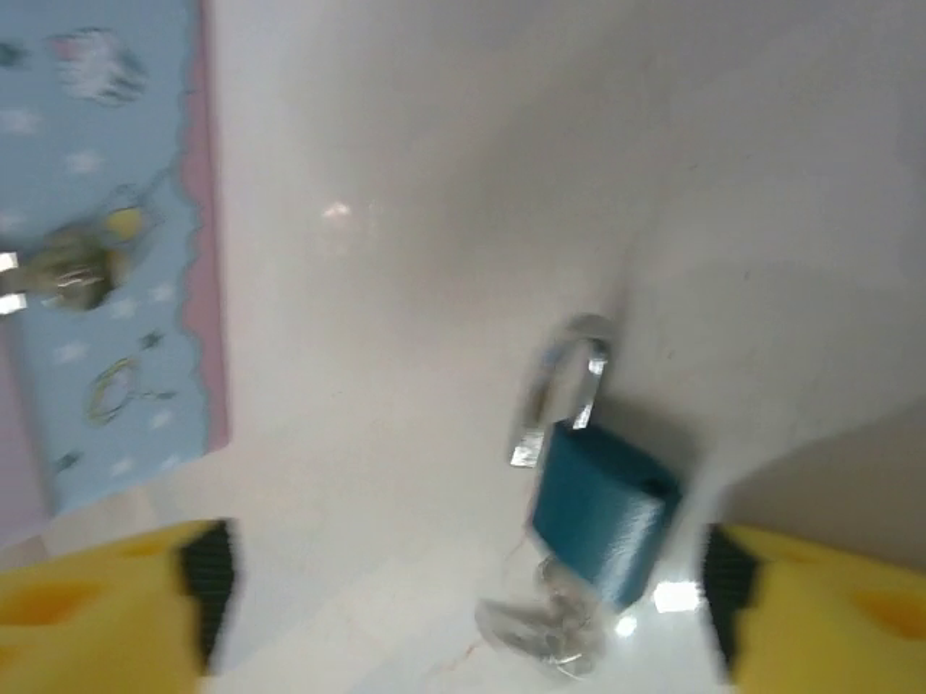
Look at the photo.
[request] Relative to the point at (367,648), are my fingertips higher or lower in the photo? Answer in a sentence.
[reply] The fingertips are higher in the photo.
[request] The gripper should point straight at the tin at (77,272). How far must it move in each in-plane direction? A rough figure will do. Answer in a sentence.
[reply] For the TCP to aim directly at the tin at (77,272), the required in-plane correction is 106 mm left and 22 mm up.
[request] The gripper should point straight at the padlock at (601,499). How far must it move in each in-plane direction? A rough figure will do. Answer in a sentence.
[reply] For the TCP to aim directly at the padlock at (601,499), the required in-plane correction is 22 mm right and 6 mm up.
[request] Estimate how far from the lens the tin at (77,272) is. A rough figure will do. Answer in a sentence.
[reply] The range from the camera to the tin at (77,272) is 153 mm.
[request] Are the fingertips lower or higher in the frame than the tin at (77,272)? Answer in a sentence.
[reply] In the frame, the fingertips appear lower than the tin at (77,272).
